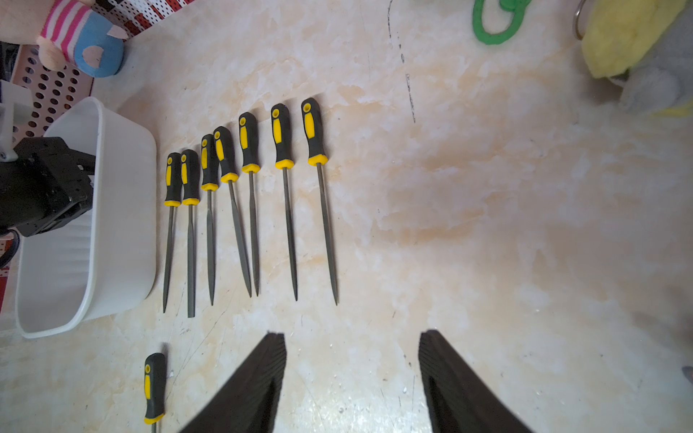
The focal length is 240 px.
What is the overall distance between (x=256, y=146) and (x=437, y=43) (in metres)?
0.19

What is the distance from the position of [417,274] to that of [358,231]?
0.184ft

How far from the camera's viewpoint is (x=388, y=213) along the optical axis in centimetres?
19.6

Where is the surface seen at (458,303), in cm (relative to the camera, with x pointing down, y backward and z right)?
(5.9, -16.8, 7.6)

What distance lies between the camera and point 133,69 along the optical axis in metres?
0.39

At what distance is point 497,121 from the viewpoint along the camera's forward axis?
0.17 meters

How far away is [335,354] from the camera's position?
19.6 centimetres

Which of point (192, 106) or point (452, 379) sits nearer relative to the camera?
point (452, 379)

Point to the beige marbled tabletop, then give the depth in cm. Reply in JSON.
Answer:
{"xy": [488, 225], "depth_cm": 16.8}

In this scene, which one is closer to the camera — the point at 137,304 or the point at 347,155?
the point at 347,155

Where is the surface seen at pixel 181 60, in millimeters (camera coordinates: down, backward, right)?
(-202, -343, -238)

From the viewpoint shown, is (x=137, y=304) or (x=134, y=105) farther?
(x=134, y=105)

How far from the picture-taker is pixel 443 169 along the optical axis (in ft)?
0.61

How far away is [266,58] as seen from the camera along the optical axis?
0.910ft

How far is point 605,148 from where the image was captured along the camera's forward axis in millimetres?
150

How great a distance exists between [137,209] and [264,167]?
16.8 cm

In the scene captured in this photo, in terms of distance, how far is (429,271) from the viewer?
17.8 centimetres

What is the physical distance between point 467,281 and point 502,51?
0.16 metres
